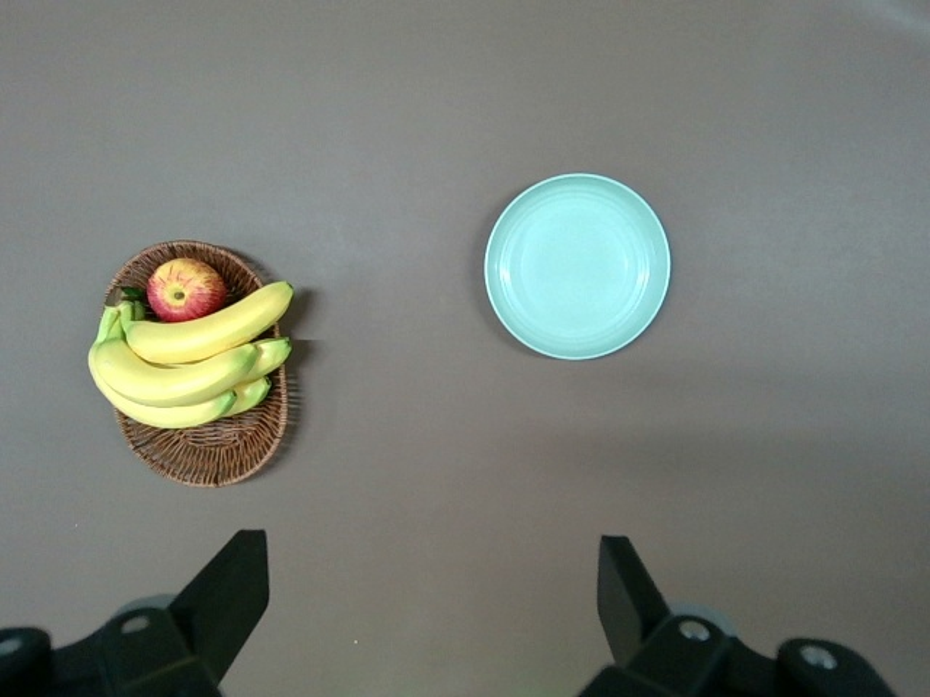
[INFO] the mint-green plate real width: 19.8 cm
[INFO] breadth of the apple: 7.3 cm
